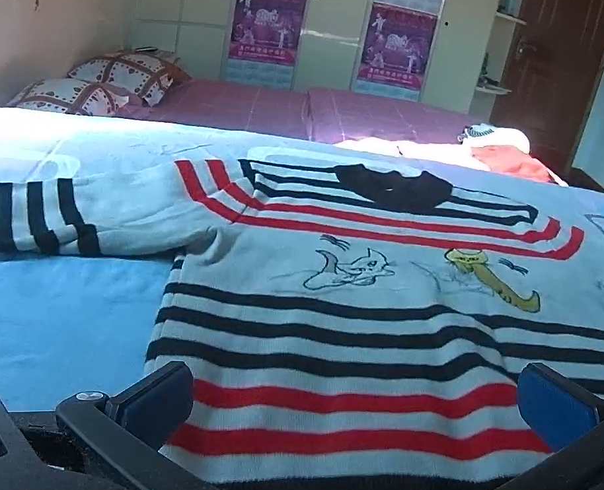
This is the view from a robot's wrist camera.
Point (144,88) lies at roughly 5.8 ft from the camera.
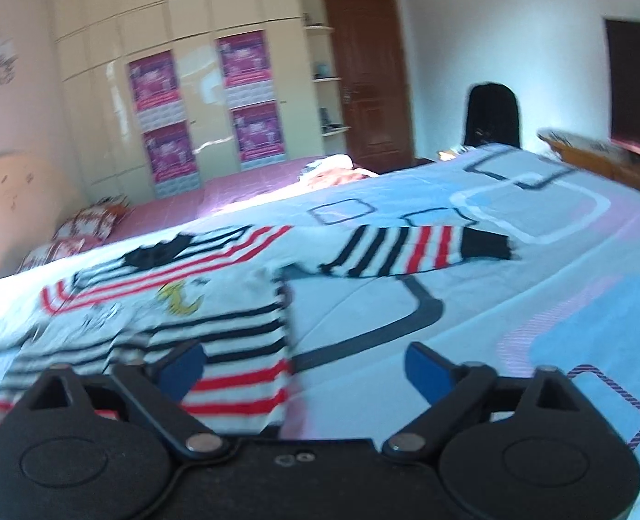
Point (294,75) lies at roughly 8.5 ft from the camera.
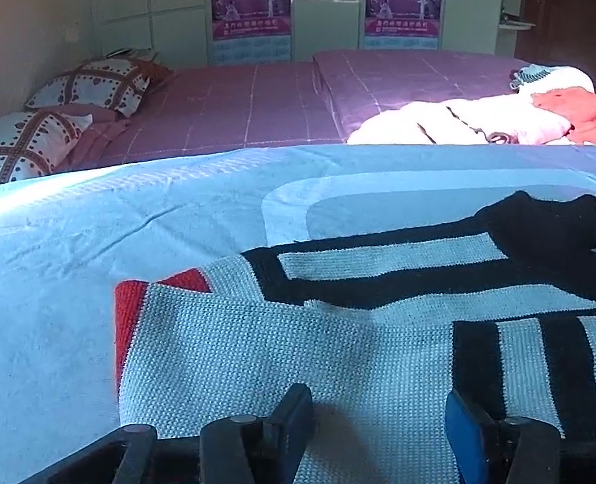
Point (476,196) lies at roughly 0.9 ft from the camera.
